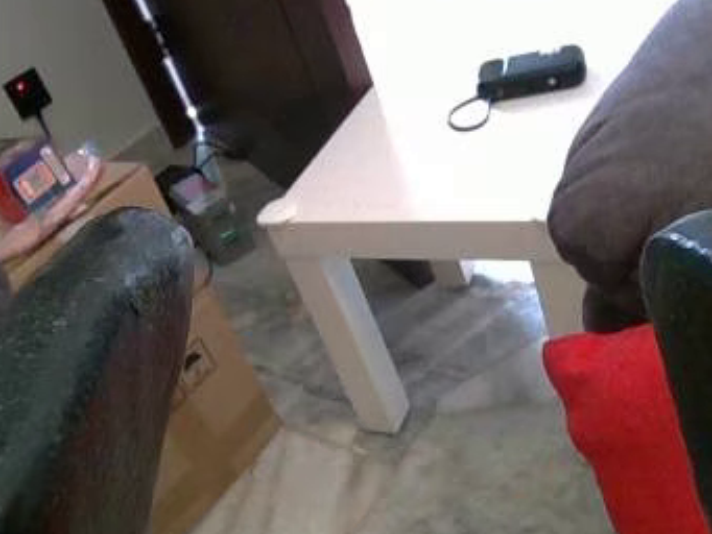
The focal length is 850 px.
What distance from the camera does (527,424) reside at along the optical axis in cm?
102.8

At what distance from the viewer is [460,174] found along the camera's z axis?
2.815 ft

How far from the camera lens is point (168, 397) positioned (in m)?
0.096

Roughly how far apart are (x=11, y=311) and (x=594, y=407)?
13.73 inches

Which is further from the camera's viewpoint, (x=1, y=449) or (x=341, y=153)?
(x=341, y=153)

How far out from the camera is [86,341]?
0.230ft

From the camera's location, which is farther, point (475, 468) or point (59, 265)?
point (475, 468)

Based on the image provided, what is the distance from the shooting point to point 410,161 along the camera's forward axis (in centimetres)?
90.9

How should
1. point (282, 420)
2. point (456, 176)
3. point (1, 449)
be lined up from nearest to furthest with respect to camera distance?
point (1, 449) → point (456, 176) → point (282, 420)

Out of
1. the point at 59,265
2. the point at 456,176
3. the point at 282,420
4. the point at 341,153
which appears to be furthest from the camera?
the point at 282,420

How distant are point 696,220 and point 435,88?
37.52 inches

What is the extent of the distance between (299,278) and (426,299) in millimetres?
352

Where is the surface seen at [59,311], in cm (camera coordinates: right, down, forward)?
(-2.6, 0.4, 7.3)

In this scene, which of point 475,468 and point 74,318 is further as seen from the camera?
point 475,468

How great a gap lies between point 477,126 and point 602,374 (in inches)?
22.35

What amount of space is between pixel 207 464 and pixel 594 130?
0.766 m

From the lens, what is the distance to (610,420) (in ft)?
1.251

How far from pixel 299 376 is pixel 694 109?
2.910 ft

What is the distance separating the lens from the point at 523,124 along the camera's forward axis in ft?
2.936

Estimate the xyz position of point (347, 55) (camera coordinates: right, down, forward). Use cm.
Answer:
(-1.1, -27.8, 108.2)

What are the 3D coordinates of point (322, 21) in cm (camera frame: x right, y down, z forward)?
(-4.3, -31.7, 106.2)

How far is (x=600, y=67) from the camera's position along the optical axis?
0.942 m

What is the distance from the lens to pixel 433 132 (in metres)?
0.944
